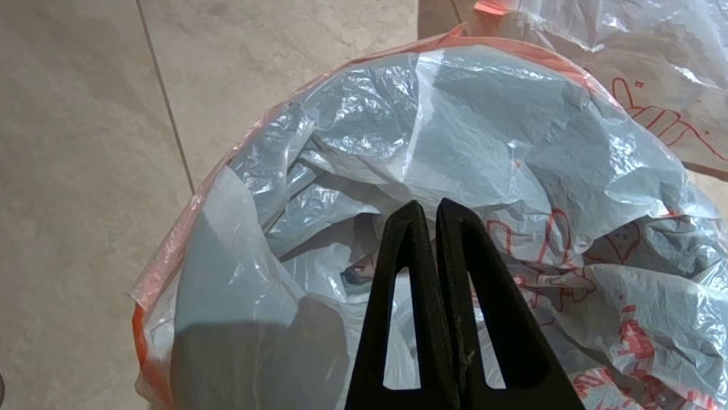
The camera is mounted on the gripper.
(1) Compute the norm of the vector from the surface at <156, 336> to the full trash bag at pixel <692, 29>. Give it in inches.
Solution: 16.0 inches
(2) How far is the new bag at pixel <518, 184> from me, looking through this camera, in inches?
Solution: 11.0 inches
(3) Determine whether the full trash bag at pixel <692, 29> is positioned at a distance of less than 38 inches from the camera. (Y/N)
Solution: Y
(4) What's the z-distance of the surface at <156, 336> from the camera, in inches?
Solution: 8.6 inches
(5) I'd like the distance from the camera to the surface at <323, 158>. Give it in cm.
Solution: 25.6 centimetres
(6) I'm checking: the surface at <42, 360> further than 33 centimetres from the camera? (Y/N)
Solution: Y
